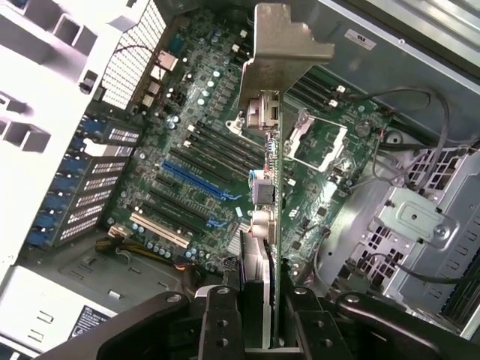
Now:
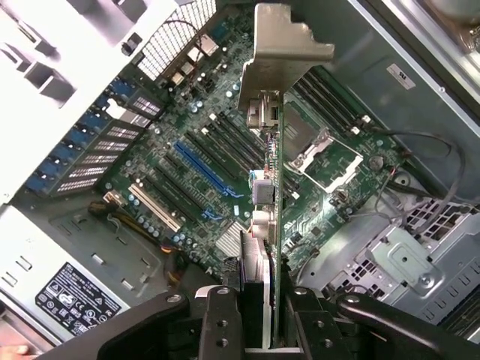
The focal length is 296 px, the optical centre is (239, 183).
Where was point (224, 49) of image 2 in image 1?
[185, 59]
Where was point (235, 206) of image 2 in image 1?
[237, 208]
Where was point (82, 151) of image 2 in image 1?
[72, 195]
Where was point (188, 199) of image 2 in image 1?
[189, 213]
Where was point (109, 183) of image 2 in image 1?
[110, 218]
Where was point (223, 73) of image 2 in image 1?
[190, 82]
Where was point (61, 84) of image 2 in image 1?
[39, 136]
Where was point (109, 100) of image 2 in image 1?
[84, 141]
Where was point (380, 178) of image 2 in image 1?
[371, 143]
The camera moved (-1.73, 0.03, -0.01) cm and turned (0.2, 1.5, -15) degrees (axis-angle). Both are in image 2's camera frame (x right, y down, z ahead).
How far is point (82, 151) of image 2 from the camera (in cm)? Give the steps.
Match in image 1: (72, 195)
Lens distortion: small
With the camera's turn undone = (72, 195) rotated by (-0.2, -1.5, 15) degrees = (64, 151)
Parallax in x = 64 − 82 = -18 px
Pixels from centre = 64 − 239 = -175 px
Depth = (focal length × move right − pixels from centre × move ahead) ÷ parallax = (296 × (-1.73) − (-175) × (-0.01)) ÷ (-18) = (-512.08 − 1.75) ÷ (-18) = -513.83 ÷ (-18) = 28.5 cm
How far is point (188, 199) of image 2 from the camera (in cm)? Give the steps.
Match in image 1: (189, 213)
Lens distortion: small
With the camera's turn undone = (189, 213) rotated by (-0.2, -1.5, 15) degrees = (175, 199)
Parallax in x = 175 − 188 = -13 px
Pixels from centre = 175 − 239 = -64 px
Depth = (focal length × move right − pixels from centre × move ahead) ÷ parallax = (296 × (-1.73) − (-64) × (-0.01)) ÷ (-13) = (-512.08 − 0.64) ÷ (-13) = -512.72 ÷ (-13) = 39.4 cm
